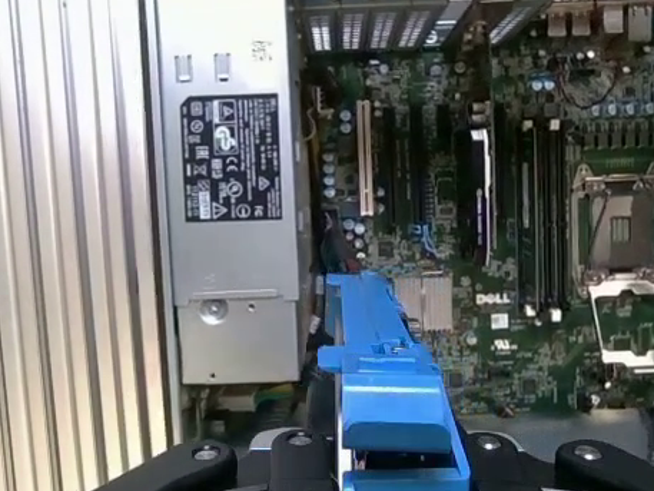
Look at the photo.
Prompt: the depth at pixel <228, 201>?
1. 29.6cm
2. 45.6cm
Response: 1

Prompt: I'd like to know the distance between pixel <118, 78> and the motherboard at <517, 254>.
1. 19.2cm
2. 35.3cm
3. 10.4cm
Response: 2

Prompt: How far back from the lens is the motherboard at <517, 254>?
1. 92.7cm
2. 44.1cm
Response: 2

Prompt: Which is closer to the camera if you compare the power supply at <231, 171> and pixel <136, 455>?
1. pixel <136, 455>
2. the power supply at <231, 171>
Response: 2

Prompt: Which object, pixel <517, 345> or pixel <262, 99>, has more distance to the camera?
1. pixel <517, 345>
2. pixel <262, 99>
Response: 1

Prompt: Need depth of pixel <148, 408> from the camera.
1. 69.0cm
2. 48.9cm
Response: 2

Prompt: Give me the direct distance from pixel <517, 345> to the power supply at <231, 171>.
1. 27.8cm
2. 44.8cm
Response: 1

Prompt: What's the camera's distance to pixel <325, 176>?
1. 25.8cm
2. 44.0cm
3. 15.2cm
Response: 2

